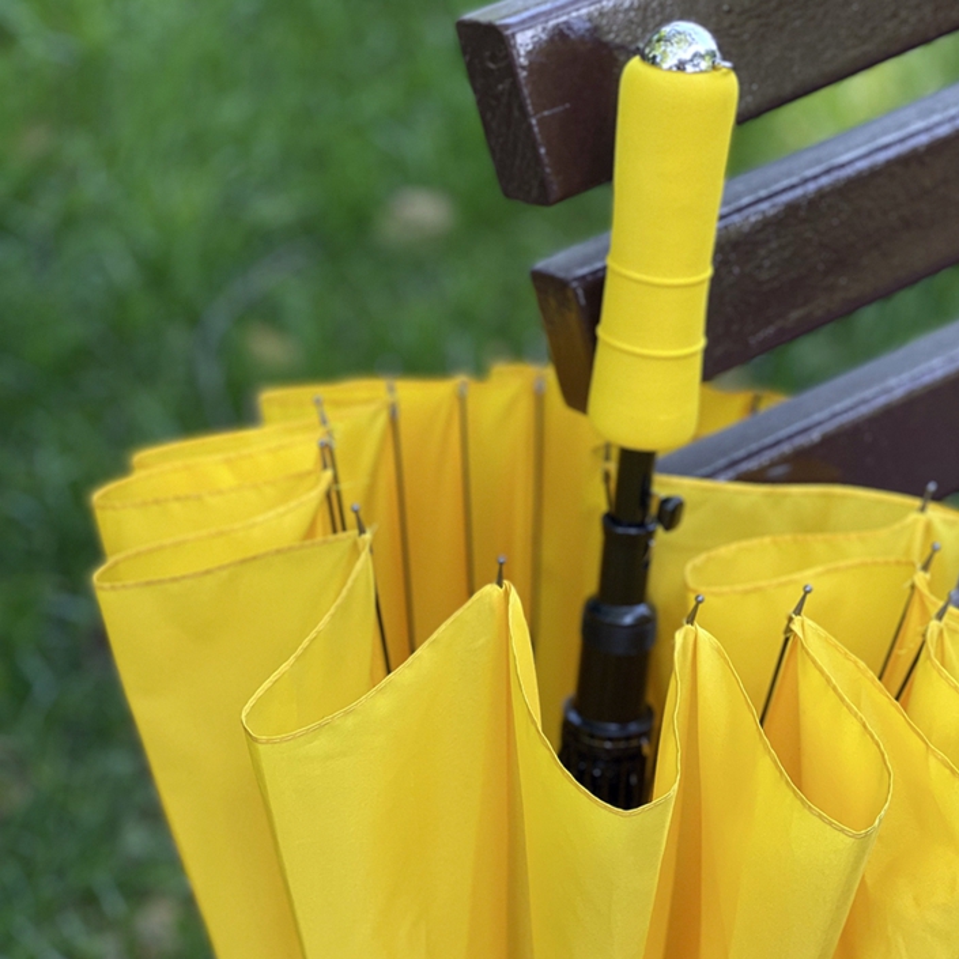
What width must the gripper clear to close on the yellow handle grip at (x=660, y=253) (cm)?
3.2
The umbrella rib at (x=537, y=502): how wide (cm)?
0.3
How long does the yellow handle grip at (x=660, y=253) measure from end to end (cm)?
12.1
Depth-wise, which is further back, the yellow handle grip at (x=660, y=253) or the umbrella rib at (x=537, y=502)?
umbrella rib
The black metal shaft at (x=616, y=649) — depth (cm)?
71.1
